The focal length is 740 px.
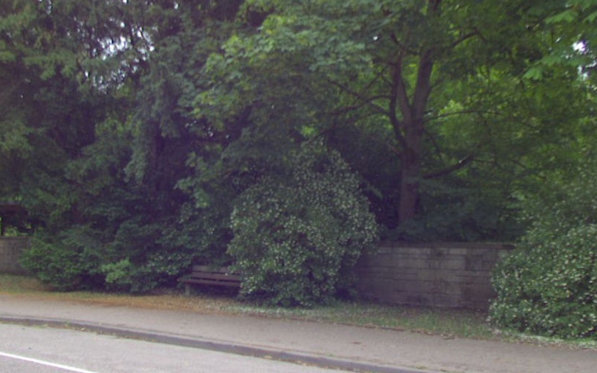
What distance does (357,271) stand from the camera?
16112mm

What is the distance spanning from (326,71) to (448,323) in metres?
4.83

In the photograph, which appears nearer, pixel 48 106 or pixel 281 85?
pixel 281 85

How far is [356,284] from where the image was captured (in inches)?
631

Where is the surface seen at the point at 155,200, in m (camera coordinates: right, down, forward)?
(-3.33, 0.31, 16.72)

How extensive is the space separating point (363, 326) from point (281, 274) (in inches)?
87.3

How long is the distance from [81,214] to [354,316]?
7724mm

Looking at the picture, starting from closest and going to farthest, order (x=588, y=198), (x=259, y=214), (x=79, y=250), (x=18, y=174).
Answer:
1. (x=588, y=198)
2. (x=259, y=214)
3. (x=79, y=250)
4. (x=18, y=174)

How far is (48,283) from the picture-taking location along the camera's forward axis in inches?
649

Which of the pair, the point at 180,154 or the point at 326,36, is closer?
the point at 326,36

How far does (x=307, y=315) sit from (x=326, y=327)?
4.56ft

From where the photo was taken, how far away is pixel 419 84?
19329 mm

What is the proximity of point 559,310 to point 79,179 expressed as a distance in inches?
406

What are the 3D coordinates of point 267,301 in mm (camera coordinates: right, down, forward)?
(-655, 2289, 15140)

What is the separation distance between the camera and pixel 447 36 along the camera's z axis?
12783mm

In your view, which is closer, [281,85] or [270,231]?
[281,85]

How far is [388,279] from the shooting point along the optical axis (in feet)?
51.4

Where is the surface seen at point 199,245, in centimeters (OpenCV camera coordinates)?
(-227, 129, 1654)

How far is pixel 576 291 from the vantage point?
1109cm

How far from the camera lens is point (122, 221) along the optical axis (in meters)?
18.5

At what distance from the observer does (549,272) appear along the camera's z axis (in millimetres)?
11217

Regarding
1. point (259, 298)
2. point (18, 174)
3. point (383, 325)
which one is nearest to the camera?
point (383, 325)

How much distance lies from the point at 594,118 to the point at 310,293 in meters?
9.46
